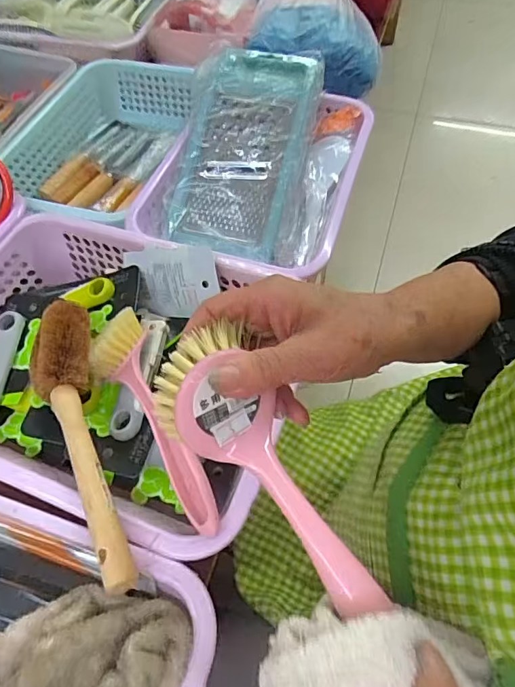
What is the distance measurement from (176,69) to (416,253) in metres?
1.105

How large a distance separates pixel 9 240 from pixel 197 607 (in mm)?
397

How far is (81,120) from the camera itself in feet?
2.265

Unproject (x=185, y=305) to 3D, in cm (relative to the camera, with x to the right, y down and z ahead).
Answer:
(-7.2, -3.9, 47.7)

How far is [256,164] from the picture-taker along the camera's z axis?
1.737ft

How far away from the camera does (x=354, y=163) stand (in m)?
0.545

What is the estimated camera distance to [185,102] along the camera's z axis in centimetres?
69.4

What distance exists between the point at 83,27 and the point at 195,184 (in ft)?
1.386

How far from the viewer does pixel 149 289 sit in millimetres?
496

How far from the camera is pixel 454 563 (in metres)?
0.284

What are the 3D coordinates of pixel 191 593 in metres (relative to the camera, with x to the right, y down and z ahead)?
(-0.042, 0.158, 0.315)

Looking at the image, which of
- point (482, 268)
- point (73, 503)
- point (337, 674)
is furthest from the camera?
point (73, 503)

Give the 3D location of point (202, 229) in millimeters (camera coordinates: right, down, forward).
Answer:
(-61, -127, 525)

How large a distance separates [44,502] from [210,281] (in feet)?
0.757

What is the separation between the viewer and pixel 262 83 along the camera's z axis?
54.5 cm

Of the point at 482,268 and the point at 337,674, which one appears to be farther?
the point at 482,268

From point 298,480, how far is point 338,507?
0.047 metres

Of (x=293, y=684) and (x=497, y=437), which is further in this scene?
(x=497, y=437)

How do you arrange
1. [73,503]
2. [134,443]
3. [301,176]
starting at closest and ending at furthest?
[73,503], [134,443], [301,176]

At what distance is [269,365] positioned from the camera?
24.7 centimetres

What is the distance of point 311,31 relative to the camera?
24.65 inches

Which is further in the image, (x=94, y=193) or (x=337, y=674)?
(x=94, y=193)

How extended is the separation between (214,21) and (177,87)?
10.7 cm
